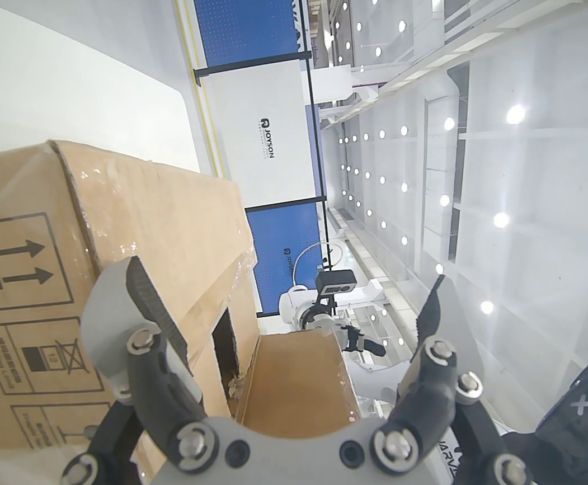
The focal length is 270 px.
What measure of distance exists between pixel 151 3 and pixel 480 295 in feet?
18.760

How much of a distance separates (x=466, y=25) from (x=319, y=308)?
534.4 centimetres

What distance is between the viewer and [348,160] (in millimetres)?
6975

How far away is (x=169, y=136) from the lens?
567mm

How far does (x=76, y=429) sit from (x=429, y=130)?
6393mm

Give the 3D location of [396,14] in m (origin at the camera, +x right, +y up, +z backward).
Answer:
(1.925, 4.280, -5.075)

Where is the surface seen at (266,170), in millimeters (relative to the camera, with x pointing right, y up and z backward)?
(-303, 779, -2984)

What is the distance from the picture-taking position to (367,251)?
736.1 cm

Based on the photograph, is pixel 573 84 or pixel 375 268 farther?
pixel 375 268

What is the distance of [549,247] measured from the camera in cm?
346.1

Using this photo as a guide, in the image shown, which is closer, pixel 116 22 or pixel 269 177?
pixel 116 22

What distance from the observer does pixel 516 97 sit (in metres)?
3.760

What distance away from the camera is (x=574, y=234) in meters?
3.156

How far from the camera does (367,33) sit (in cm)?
573.4

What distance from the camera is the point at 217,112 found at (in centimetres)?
281.7

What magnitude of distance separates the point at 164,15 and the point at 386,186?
571.4 cm

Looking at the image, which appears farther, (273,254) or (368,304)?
(368,304)
